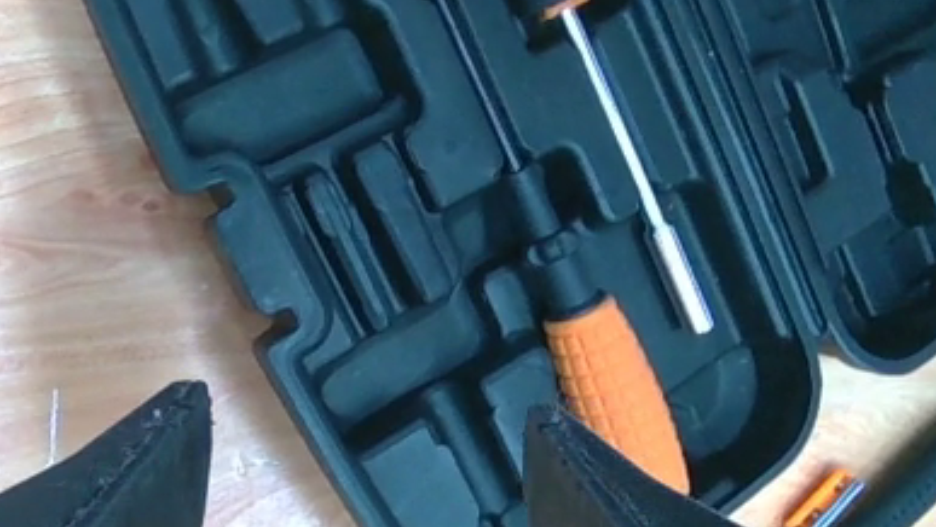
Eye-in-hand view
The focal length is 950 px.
**Question:** Were the thin screwdriver near (608, 380) dragged directly away from the gripper, would it drift right or left in this view?
**Answer:** right

**Question:** If this photo were mirrored left to right, would the part of the case near (833, 10) end up on the right half?
**Answer:** no

